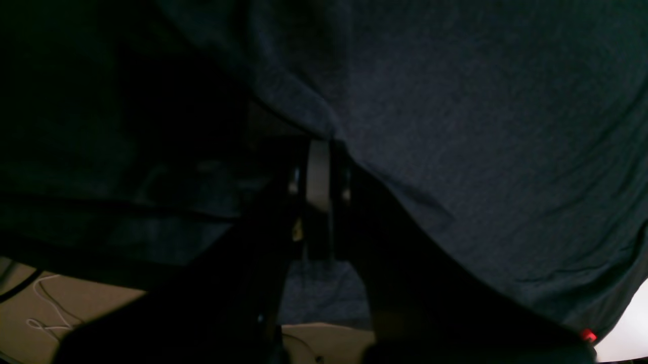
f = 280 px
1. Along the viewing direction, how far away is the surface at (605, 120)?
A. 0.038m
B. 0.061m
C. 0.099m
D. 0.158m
D
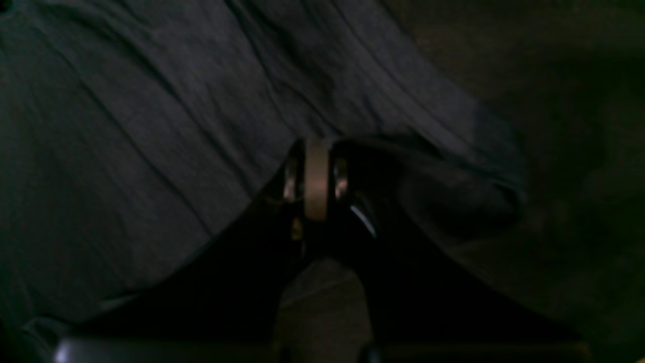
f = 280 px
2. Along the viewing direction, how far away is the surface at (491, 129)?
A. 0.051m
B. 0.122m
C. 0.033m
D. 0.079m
B
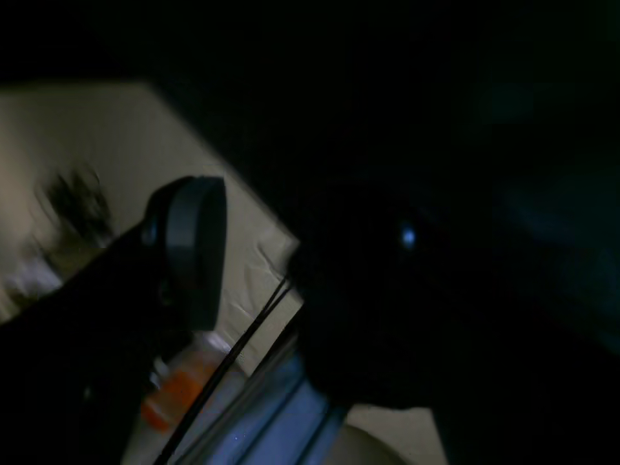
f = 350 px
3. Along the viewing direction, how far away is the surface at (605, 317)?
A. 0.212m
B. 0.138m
B
